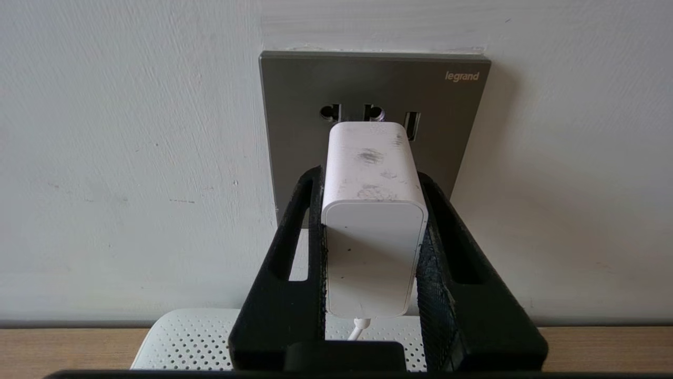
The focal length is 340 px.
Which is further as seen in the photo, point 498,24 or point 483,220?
point 483,220

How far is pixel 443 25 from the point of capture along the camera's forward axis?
124 millimetres

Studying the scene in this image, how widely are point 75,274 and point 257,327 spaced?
205 millimetres

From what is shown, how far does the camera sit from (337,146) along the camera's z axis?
0.368 feet

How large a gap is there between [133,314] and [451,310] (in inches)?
9.69

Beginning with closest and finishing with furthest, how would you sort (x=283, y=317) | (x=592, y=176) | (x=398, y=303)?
(x=283, y=317) → (x=398, y=303) → (x=592, y=176)

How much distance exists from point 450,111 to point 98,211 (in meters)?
0.183

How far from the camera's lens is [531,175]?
0.168m

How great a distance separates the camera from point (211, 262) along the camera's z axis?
0.676ft

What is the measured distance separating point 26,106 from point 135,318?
16.3 cm

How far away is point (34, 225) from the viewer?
7.28 inches

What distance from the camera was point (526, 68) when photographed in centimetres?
13.4

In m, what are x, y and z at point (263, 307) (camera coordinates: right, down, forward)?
(-0.016, 0.024, 0.074)

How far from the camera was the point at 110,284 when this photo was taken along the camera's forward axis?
0.219 meters

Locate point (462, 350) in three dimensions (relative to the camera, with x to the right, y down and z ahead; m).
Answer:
(0.024, 0.030, 0.066)

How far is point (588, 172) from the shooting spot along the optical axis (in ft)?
0.550

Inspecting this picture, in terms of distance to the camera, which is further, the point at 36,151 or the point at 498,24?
the point at 36,151

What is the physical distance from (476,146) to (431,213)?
71 millimetres

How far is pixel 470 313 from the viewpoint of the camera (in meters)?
0.072

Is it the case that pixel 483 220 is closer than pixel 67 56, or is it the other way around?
pixel 67 56

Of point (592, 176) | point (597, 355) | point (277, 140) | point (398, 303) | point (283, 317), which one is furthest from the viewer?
point (597, 355)

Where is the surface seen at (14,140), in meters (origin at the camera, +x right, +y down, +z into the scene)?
(-0.145, -0.025, 0.152)
